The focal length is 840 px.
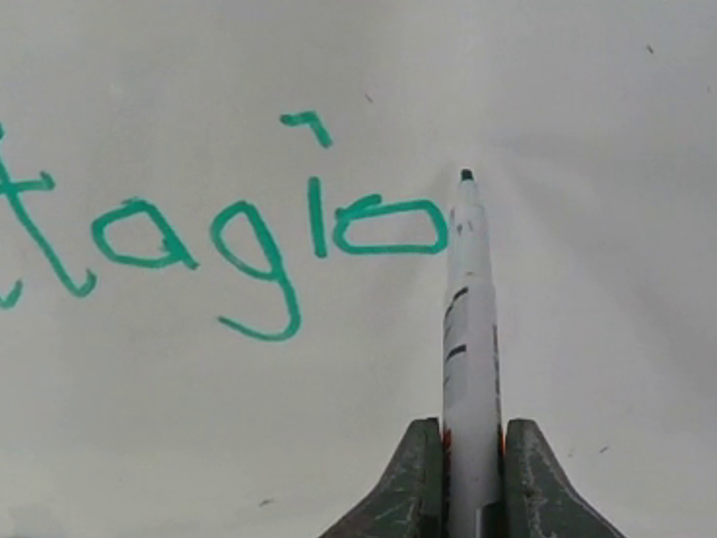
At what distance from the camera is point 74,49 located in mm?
191

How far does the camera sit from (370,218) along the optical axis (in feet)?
0.69

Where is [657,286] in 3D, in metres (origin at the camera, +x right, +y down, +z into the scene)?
(0.080, 0.004, 0.215)

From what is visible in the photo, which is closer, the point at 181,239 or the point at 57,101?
the point at 57,101

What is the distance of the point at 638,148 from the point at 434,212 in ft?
0.17

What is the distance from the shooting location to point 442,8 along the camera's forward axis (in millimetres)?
173

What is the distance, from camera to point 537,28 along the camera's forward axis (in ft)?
0.57

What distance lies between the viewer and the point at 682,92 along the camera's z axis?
177 millimetres

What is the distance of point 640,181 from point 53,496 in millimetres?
234

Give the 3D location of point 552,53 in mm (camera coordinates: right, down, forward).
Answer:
(41, -46, 176)

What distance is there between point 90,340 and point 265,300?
0.06m

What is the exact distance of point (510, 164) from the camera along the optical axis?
195 millimetres

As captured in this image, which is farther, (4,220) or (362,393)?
(362,393)

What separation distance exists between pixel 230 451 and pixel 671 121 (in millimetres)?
180

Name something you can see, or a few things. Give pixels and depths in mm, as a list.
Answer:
- marker (465, 298): 154 mm

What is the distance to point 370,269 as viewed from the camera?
0.22 metres

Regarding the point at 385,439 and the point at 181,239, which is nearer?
the point at 181,239

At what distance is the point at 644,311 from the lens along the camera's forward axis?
22.2 cm
